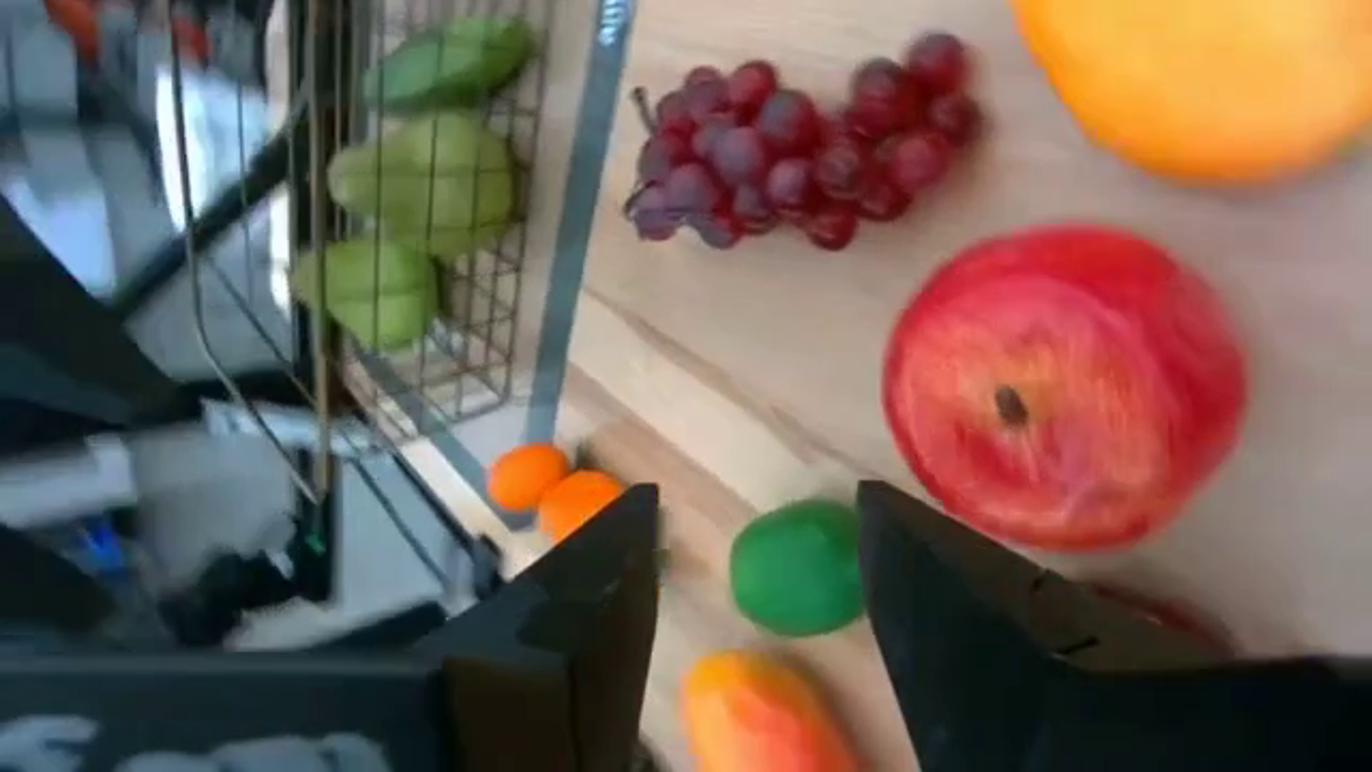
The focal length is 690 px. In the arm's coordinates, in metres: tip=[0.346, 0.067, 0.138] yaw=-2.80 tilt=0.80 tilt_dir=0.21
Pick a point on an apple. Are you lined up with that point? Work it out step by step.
Apple: pixel (1064, 382)
Spot straight below the gripper: (961, 414)
Error right in the picture ≈ 0.021 m
Error up in the picture ≈ 0.013 m
Picture right, in the arm's axes = (cos(yaw), sin(yaw)) = (cos(-2.80), sin(-2.80)) = (-0.942, -0.335)
Picture up, in the arm's axes = (-sin(yaw), cos(yaw)) = (0.335, -0.942)
Move = error right · picture right + error up · picture up = 0.021 · (-0.942, -0.335) + 0.013 · (0.335, -0.942) = (-0.015, -0.019) m
Goal = tip + move = (0.346, 0.067) + (-0.015, -0.019) = (0.331, 0.048) m
Length of the move = √((-0.015)² + (-0.019)²) = 0.024 m
Lined up (within 0.02 m)? 0.024 ≥ 0.02, so no
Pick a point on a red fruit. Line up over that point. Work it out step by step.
Red fruit: pixel (935, 56)
Spot straight below the gripper: (961, 414)
Error right in the picture ≈ -0.043 m
Error up in the picture ≈ 0.089 m
Picture right, in the arm's axes = (cos(yaw), sin(yaw)) = (cos(-2.80), sin(-2.80)) = (-0.942, -0.335)
Picture up, in the arm's axes = (-sin(yaw), cos(yaw)) = (0.335, -0.942)
Move = error right · picture right + error up · picture up = -0.043 · (-0.942, -0.335) + 0.089 · (0.335, -0.942) = (0.070, -0.069) m
Goal = tip + move = (0.346, 0.067) + (0.070, -0.069) = (0.416, -0.002) m
Length of the move = √(0.070² + (-0.069)²) = 0.098 m
Already lined up (within 0.02 m)? 0.098 ≥ 0.02, so no
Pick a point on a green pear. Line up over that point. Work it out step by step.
Green pear: pixel (425, 179)
Spot straight below the gripper: (961, 414)
Error right in the picture ≈ -0.287 m
Error up in the picture ≈ 0.058 m
Picture right, in the arm's axes = (cos(yaw), sin(yaw)) = (cos(-2.80), sin(-2.80)) = (-0.942, -0.335)
Picture up, in the arm's axes = (-sin(yaw), cos(yaw)) = (0.335, -0.942)
Move = error right · picture right + error up · picture up = -0.287 · (-0.942, -0.335) + 0.058 · (0.335, -0.942) = (0.290, 0.042) m
Goal = tip + move = (0.346, 0.067) + (0.290, 0.042) = (0.636, 0.109) m
Length of the move = √(0.290² + 0.042²) = 0.293 m
Already lined up (within 0.02 m)? 0.293 ≥ 0.02, so no
